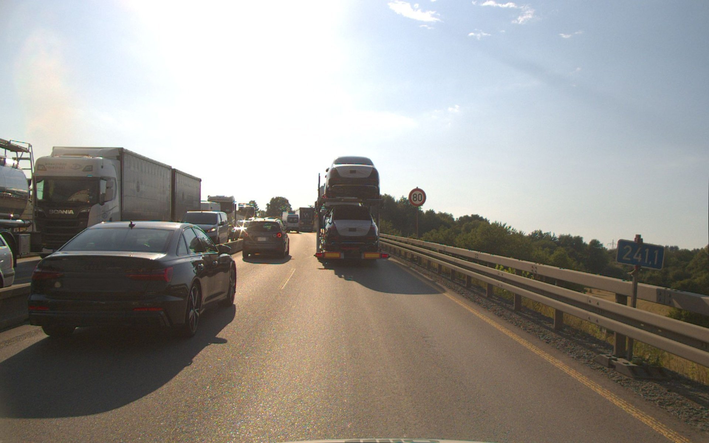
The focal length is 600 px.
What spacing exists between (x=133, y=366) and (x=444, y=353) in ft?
11.4

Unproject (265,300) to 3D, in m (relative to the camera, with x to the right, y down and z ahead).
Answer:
(-1.80, 1.50, 11.33)

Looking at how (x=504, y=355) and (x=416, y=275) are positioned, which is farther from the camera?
(x=416, y=275)

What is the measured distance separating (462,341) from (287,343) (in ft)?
7.43

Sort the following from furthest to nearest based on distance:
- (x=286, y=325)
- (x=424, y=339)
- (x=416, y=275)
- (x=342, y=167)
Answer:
(x=342, y=167)
(x=416, y=275)
(x=286, y=325)
(x=424, y=339)

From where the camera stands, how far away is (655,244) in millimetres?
6509

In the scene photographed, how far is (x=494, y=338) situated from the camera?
7983 mm

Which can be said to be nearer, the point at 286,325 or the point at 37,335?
the point at 37,335

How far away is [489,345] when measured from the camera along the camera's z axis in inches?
300

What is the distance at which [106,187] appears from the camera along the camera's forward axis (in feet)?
68.6

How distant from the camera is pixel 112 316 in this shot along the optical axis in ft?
19.9

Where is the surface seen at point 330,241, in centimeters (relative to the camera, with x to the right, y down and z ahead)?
(-101, 75, 2005)

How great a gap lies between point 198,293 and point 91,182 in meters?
16.6

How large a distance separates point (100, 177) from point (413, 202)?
1211cm

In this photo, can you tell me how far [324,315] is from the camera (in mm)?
9879

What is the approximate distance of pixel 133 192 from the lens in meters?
24.0

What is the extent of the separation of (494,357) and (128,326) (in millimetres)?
4072

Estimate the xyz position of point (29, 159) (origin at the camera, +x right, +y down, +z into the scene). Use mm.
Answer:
(-9319, -1568, 16799)

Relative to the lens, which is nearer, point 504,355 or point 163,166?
point 504,355

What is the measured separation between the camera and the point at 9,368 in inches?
240

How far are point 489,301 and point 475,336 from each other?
396cm

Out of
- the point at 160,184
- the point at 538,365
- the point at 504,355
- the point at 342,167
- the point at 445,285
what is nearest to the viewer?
the point at 538,365

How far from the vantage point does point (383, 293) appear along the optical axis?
13.1 meters
